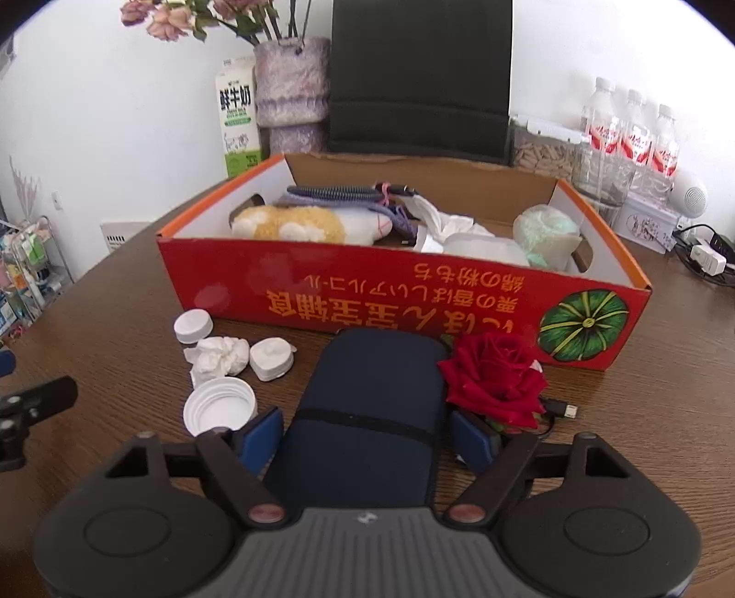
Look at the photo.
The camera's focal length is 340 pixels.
<question>Depth estimate for point (365,214), please. In mm, please. No need to be exact.</question>
<answer>275</answer>
<question>depth from camera for point (148,483)
In mm, please. No need to be exact.</question>
<answer>56</answer>
<question>Work out how far point (119,483) is from the camera's viewpoint. In mm, please. No need to be exact.</question>
<answer>53</answer>
<question>Point (290,126) is how far from the camera in mm? No need to be exact.</question>
<answer>454</answer>
